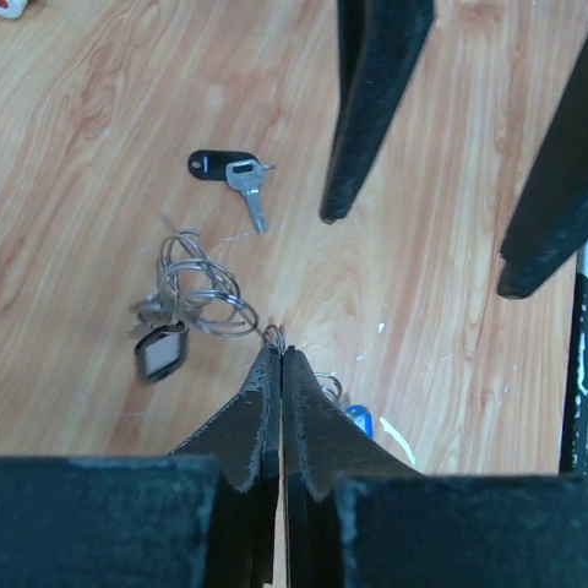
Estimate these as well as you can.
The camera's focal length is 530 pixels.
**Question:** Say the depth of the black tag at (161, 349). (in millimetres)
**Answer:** 309 millimetres.

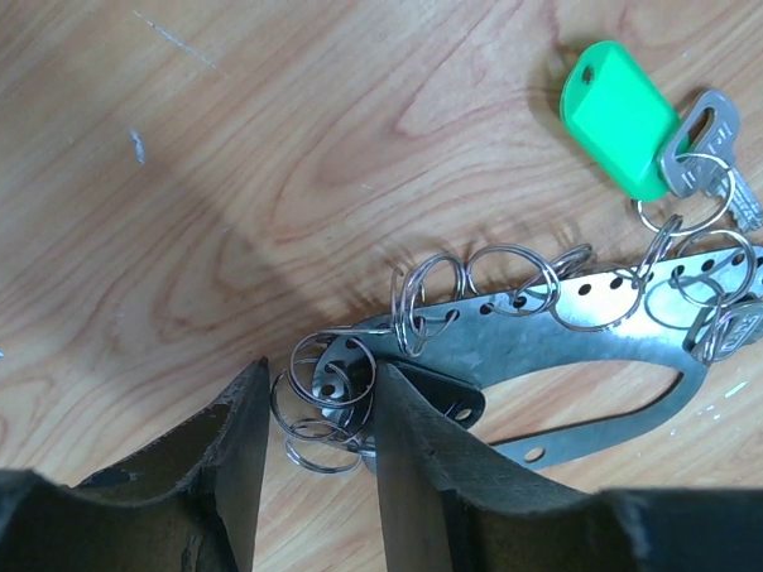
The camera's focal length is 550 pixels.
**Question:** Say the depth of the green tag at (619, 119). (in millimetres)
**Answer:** 127 millimetres.

